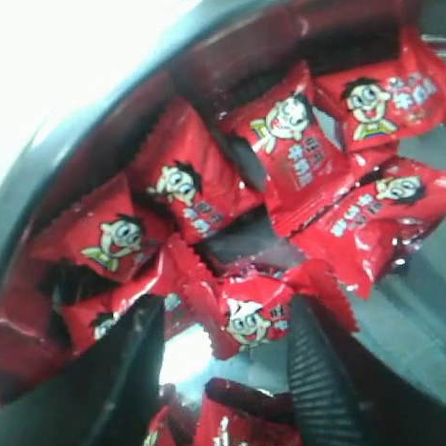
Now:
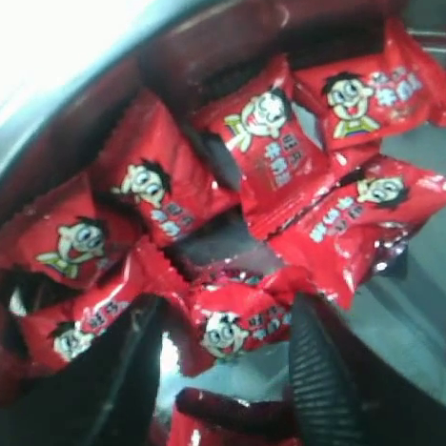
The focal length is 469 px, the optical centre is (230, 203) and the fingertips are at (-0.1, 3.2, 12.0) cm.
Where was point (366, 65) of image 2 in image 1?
[383, 70]
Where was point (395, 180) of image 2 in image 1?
[412, 179]
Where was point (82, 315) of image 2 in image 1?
[120, 307]
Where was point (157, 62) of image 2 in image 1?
[187, 72]
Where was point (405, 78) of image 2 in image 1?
[421, 83]
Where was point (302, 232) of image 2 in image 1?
[323, 228]
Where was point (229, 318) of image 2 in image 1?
[252, 308]
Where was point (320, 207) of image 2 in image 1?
[340, 205]
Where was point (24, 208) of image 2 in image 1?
[71, 205]
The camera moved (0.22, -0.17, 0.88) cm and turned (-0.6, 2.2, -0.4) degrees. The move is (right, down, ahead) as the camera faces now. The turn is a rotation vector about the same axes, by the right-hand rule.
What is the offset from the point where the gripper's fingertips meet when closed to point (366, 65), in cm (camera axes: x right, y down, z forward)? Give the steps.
In image 1: (383, 70)
Lens distortion: small
Without the rotation = (383, 70) rotated by (0.6, -2.2, 0.4) degrees = (365, 67)
Shift in y = 67 - 65 = 2 px, too small to triangulate
Depth: about 11.2 cm
Right of the camera = (x - centre x) * depth / focal length = (366 - 230) * 11.2 / 469 = 3.2 cm
Down from the camera = (y - centre y) * depth / focal length = (65 - 203) * 11.2 / 469 = -3.3 cm
Offset = (right, down, depth) - fingertips = (3.2, -3.3, 11.2) - (-0.1, 3.2, 12.0) = (3.3, -6.5, -0.8) cm
Is that point where the fingertips would close? no
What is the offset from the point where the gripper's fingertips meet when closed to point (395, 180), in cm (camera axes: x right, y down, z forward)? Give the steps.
In image 1: (412, 179)
Lens distortion: small
Without the rotation = (412, 179) rotated by (0.6, -2.2, 0.4) degrees = (392, 176)
Shift in y = 176 - 180 = -4 px, too small to triangulate
Depth: about 12.2 cm
Right of the camera = (x - centre x) * depth / focal length = (395 - 230) * 12.2 / 469 = 4.3 cm
Down from the camera = (y - centre y) * depth / focal length = (180 - 203) * 12.2 / 469 = -0.6 cm
Offset = (right, down, depth) - fingertips = (4.3, -0.6, 12.2) - (-0.1, 3.2, 12.0) = (4.4, -3.8, 0.2) cm
Is that point where the fingertips would close? no
